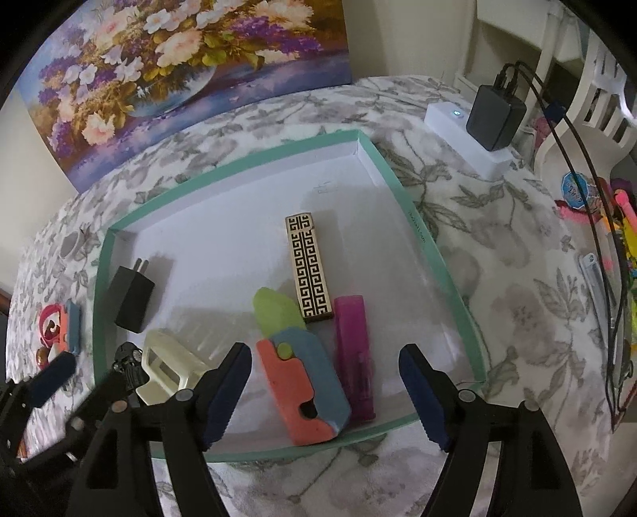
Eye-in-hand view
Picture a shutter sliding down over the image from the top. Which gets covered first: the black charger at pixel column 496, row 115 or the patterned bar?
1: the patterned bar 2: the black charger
2: the black charger
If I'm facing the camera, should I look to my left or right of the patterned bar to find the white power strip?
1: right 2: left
2: left
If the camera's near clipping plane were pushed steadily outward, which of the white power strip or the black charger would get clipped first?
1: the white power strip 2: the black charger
2: the black charger
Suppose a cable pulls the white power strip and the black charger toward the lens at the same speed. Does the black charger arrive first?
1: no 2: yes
2: yes
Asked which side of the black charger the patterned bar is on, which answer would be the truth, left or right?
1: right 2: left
2: left
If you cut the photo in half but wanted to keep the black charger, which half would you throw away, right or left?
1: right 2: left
2: left
